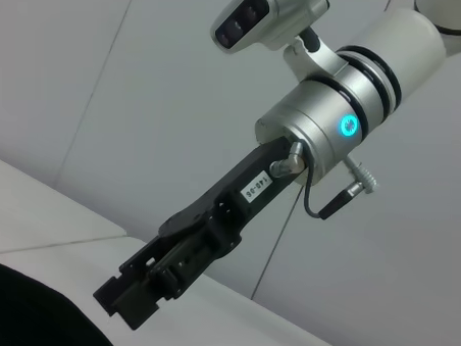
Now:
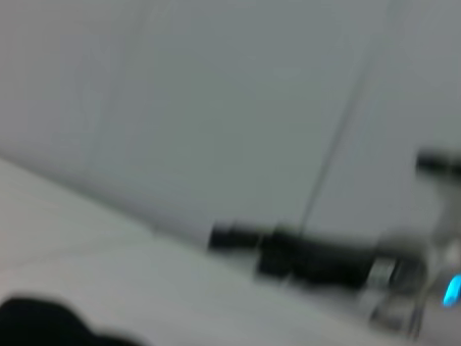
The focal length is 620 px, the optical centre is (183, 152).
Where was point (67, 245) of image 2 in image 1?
[36, 238]
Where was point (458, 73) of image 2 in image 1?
[447, 90]
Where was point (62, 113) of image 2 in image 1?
[41, 103]
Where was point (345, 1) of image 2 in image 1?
[338, 9]
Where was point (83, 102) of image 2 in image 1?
[63, 93]
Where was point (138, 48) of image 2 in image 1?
[124, 41]
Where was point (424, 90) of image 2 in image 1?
[412, 105]
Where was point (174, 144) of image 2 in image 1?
[155, 142]
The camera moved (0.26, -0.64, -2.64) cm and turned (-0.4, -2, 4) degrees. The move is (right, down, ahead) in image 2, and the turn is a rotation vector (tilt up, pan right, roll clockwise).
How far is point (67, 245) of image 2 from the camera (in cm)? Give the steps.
Match in image 1: (36, 238)
Lens distortion: small
With the camera's turn undone = (36, 238) rotated by (0.4, 2, -4) degrees = (65, 242)
Disparity in y = 242 - 245 = -3 px, too small to triangulate
Depth by eye ≈ 76.1 cm
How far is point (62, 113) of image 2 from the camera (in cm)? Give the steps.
Match in image 1: (41, 103)
Lens distortion: small
With the camera's turn undone = (41, 103) rotated by (0.4, 2, -4) degrees = (60, 108)
Disparity in y = 108 - 113 = -5 px, too small to triangulate
Depth by eye ≈ 104.5 cm
